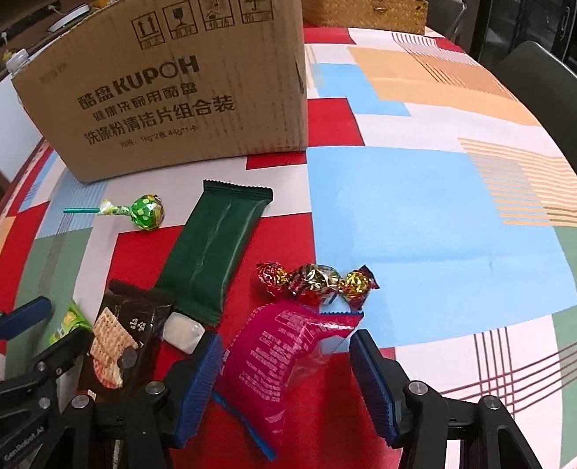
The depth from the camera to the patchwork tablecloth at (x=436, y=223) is 6.5 in.
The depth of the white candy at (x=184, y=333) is 5.1 in.
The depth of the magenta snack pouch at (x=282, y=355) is 3.9 in.
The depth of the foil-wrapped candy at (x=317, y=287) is 5.1 in.
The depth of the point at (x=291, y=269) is 6.2 in.
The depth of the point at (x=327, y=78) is 11.2 in.
